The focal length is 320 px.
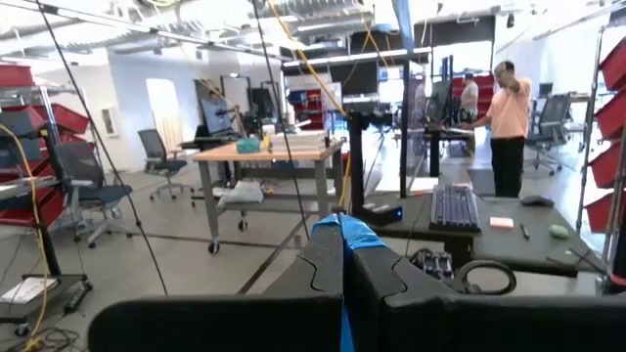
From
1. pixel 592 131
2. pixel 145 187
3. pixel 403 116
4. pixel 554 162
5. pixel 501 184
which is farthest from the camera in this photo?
pixel 145 187

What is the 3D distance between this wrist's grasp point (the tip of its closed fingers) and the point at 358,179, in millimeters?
1113

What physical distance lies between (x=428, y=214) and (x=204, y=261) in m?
2.456

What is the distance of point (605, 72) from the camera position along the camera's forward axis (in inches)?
82.78

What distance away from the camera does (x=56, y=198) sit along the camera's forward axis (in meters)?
3.197

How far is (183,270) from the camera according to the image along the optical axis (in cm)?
289.0

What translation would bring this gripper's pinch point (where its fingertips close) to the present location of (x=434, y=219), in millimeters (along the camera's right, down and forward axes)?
(401, 120, 981)

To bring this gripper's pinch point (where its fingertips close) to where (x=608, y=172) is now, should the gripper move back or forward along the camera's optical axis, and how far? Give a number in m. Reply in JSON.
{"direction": "forward", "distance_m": 1.917}

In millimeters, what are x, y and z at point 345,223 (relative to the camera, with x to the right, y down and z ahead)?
(10, 14, 100)

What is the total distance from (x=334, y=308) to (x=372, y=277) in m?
0.034

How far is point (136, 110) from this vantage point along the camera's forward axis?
17.916ft

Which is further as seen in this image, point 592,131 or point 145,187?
point 145,187

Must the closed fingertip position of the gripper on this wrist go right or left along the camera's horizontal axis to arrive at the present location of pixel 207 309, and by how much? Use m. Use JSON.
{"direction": "left", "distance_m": 0.022}

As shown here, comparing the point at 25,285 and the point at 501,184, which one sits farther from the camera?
the point at 501,184

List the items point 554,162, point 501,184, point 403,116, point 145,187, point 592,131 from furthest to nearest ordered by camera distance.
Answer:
point 145,187 → point 554,162 → point 501,184 → point 592,131 → point 403,116

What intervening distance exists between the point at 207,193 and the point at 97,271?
1.239 m

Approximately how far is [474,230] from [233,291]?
2.047 m

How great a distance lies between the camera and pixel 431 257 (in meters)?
0.505

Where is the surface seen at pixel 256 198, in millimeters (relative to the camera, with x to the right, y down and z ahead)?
(-632, 214, 3412)

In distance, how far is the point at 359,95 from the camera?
17.776 feet

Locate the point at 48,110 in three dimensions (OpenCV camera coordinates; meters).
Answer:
(-2.936, -0.759, 3.445)

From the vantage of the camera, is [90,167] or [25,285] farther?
[90,167]

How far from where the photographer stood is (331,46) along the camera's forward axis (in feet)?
17.962

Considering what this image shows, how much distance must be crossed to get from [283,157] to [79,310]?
196.4cm

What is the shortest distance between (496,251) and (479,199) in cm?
48.6

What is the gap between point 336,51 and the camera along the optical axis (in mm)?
5520

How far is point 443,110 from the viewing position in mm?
3420
